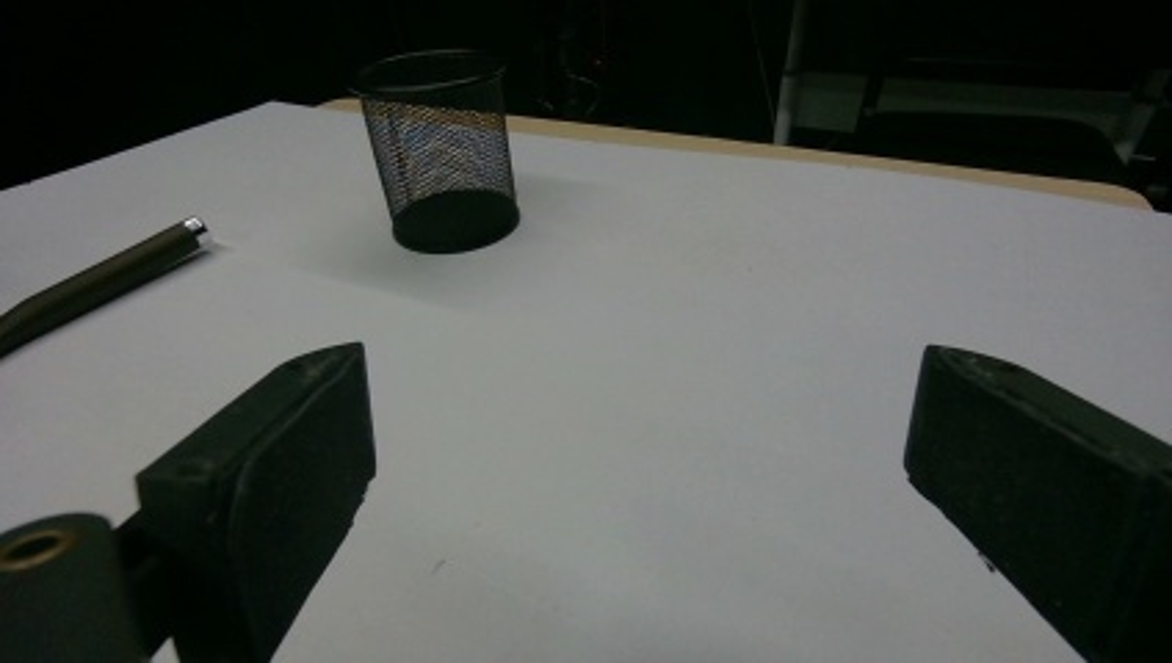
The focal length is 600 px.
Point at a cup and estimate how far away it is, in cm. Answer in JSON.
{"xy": [438, 153], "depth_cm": 32.8}
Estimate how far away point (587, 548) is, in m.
0.201
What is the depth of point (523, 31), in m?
1.561
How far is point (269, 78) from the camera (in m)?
1.434
